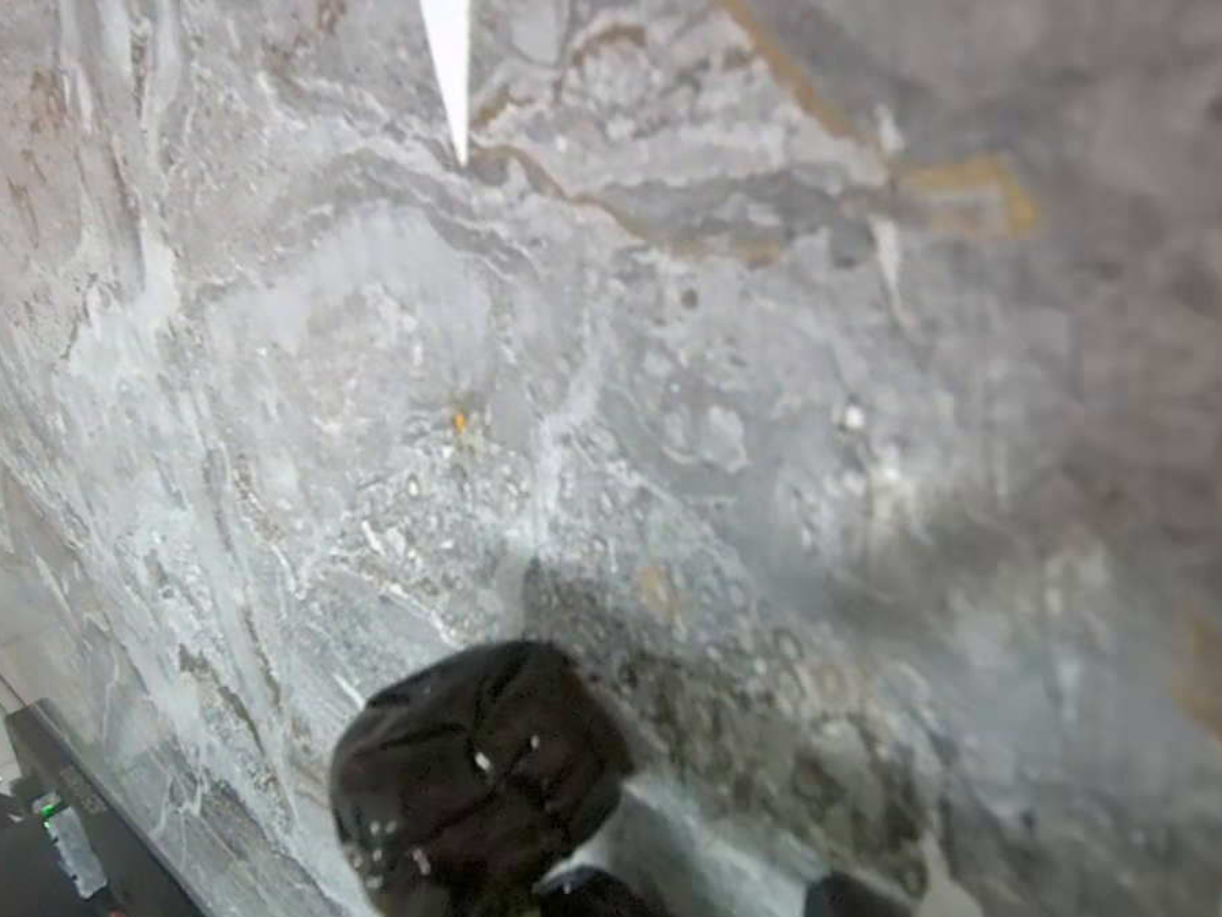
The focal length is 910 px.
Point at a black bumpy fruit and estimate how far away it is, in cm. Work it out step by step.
Location: (478, 762)
Edges: (403, 680), (539, 878)
Size in pixels = √((539 − 403)² + (878 − 680)²) = 240 px
Actual size ≈ 2.6 cm
Depth = focal length × actual size ÷ size in pixels = 910 × 2.6 ÷ 240 = 9.9 cm
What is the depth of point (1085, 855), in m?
0.073
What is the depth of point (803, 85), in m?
0.071
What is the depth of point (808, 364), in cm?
7.8
